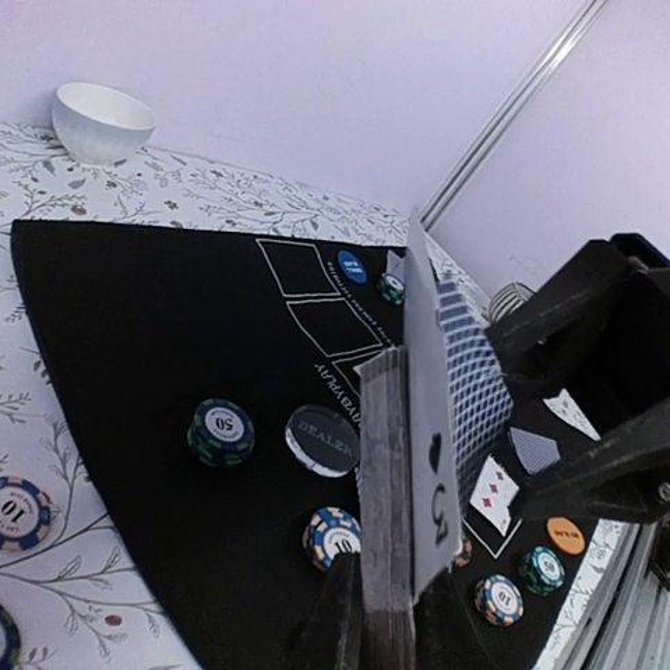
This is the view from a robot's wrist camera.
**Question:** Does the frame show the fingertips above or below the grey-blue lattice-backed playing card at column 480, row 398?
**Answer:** In the frame, the fingertips are below the grey-blue lattice-backed playing card at column 480, row 398.

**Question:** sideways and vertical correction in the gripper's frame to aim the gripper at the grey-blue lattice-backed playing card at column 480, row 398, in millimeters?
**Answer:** Move 24mm to the right and 20mm up.

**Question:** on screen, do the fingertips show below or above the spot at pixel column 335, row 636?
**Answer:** In the photo, the fingertips are above the spot at pixel column 335, row 636.

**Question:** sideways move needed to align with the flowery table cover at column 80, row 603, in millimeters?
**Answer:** Looks like 141mm to the left.

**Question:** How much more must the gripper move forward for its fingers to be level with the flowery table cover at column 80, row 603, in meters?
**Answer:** The flowery table cover at column 80, row 603: 0.030m.

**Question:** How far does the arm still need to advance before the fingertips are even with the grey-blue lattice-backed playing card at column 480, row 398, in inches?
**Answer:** Close to 1.5in.

